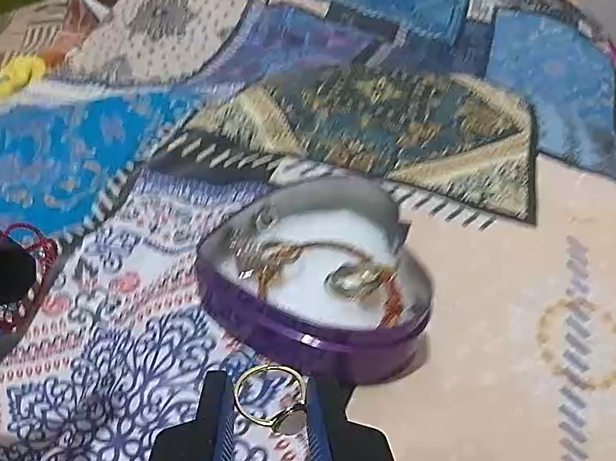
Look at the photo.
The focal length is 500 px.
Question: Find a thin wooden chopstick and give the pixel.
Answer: This photo doesn't show any thin wooden chopstick.

